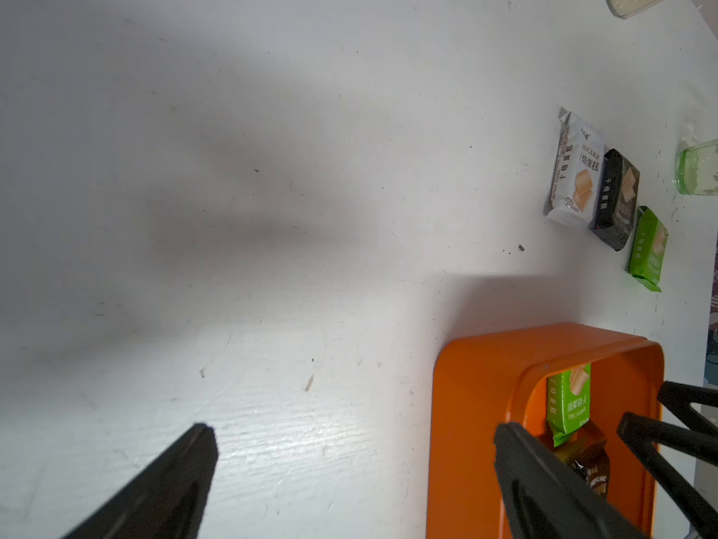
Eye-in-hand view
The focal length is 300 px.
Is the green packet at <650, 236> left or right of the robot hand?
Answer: That's right.
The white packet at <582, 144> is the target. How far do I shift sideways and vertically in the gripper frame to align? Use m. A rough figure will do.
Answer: Aligning the claw with the white packet at <582, 144> in the end effector's frame takes 0.18 metres right and 0.06 metres up.
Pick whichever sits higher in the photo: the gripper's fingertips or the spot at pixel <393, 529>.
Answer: In the photo, the gripper's fingertips appear higher than the spot at pixel <393, 529>.
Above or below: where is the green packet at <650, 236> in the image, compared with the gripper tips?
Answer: In the image, the green packet at <650, 236> is above the gripper tips.
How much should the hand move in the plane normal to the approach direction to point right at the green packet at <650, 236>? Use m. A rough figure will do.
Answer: It's 0.31 metres right and 0.03 metres down in the gripper's frame.
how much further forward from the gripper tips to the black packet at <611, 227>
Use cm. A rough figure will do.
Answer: About 20 centimetres along the axis.
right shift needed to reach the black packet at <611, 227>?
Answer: yes
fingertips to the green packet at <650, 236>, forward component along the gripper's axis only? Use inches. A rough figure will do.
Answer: 9 inches or so.
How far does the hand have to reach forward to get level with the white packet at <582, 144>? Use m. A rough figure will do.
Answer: Around 0.20 metres to go.
